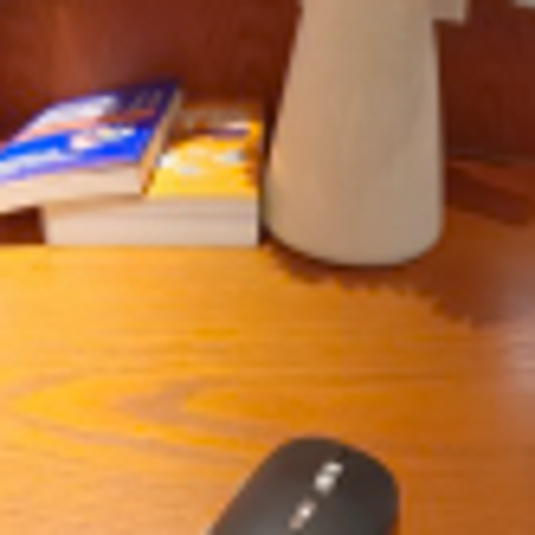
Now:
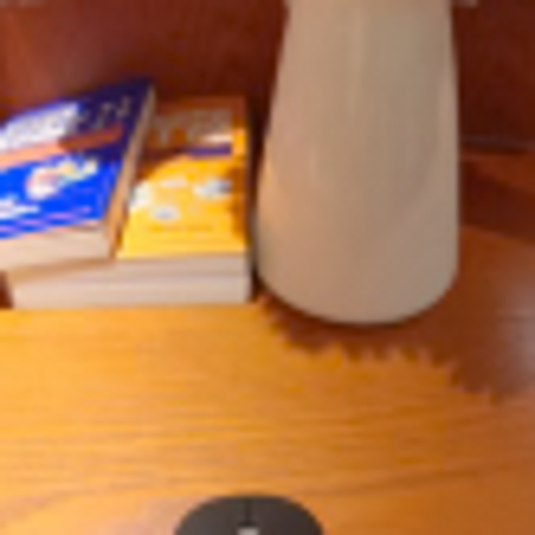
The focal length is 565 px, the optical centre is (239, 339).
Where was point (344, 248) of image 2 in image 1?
[341, 193]
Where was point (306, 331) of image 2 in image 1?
[306, 269]
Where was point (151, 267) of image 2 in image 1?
[175, 207]
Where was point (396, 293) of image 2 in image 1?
[385, 238]
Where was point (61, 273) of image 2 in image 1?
[94, 209]
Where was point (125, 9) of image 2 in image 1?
[164, 17]
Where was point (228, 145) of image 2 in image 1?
[245, 130]
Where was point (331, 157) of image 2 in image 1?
[333, 114]
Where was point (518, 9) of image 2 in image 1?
[503, 35]
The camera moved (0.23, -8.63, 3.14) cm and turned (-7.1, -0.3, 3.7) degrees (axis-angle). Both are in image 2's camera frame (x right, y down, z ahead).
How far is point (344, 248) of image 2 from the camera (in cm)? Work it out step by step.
Match in image 1: (341, 193)
Lens distortion: too large to triangulate
Estimated depth ≈ 28.6 cm
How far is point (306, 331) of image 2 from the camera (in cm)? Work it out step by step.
Match in image 1: (306, 269)
Lens distortion: small
Without the rotation = (306, 269) rotated by (7.1, 0.3, -3.7) degrees = (304, 192)
Parallax in y = 192 - 331 = -139 px
Pixels from centre = 192 - 339 = -147 px
Depth = (focal length * move down - pixels from centre * move ahead) / parallax = (565 * (-8.63) - (-147) * 3.14) / (-139) = (-4875.95 - (-461.58)) / (-139) = -4414.37 / (-139) = 31.8 cm
